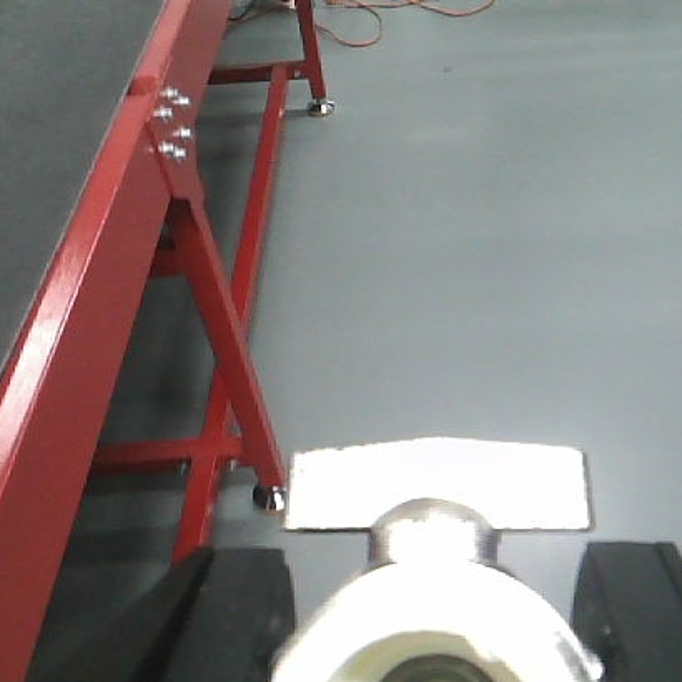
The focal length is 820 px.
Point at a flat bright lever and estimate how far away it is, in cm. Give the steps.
Pixel: (439, 483)
Edges: (290, 484), (588, 484)
Span in the image = 588 − 290 = 298 px
True span ≈ 8.7 cm
Depth = focal length × true span ÷ span in the image = 820 × 8.7 ÷ 298 = 23.9 cm
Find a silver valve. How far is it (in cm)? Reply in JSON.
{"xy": [431, 657], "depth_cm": 11.6}
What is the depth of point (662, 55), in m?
2.423
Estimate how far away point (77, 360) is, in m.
0.644
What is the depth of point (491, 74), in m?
2.404
